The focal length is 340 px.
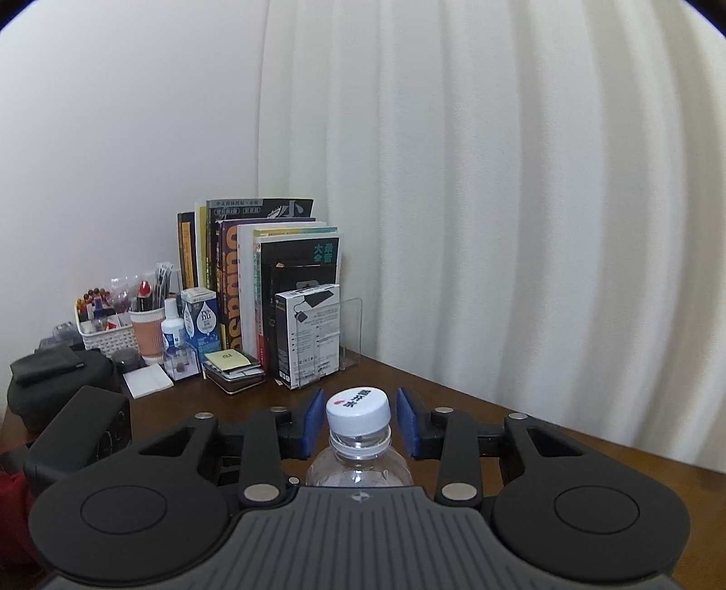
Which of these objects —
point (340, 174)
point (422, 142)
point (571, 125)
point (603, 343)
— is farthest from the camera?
point (340, 174)

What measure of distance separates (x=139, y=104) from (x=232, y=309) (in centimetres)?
57.3

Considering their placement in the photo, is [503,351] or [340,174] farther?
[340,174]

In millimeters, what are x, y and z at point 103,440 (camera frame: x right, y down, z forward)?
(-128, 62, 121)

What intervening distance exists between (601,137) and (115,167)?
92.4 centimetres

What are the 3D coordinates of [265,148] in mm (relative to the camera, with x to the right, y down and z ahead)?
(-255, -431, 777)

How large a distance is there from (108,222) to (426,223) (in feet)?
2.253

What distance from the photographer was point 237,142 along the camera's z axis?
2.486ft

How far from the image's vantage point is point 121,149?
0.558 m

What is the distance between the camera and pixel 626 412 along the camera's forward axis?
0.384m

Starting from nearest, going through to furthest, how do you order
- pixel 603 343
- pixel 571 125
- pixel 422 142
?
pixel 571 125 → pixel 603 343 → pixel 422 142

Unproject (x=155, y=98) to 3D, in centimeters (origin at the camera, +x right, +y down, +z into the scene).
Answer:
(-50.0, -51.9, 57.2)

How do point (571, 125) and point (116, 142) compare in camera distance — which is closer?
point (571, 125)

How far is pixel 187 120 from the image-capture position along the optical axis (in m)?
0.649

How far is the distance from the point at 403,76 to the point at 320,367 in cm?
52.5

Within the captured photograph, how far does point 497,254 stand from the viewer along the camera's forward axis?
48.0cm

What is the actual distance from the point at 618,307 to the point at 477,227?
0.245 meters

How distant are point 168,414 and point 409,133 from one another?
0.588 metres

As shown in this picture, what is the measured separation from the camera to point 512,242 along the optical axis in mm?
464

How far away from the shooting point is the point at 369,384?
54.7 cm

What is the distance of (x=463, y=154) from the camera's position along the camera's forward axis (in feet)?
1.497

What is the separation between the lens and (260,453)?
0.071 meters

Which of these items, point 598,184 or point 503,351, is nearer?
point 598,184
